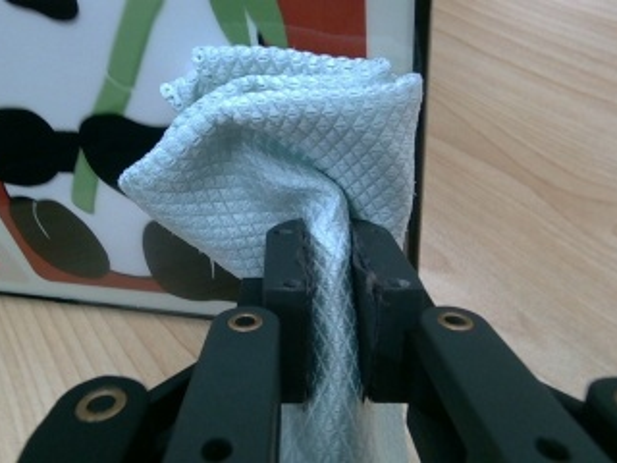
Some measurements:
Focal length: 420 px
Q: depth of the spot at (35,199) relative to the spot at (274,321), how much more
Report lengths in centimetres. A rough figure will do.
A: 7 centimetres
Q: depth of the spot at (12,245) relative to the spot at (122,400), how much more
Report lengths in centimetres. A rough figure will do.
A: 11 centimetres
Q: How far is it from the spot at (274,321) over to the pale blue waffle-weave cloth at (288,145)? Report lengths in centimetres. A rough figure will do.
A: 4 centimetres
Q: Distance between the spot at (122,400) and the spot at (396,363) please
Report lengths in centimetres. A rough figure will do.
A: 5 centimetres
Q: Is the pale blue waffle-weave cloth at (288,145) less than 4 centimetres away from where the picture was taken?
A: No
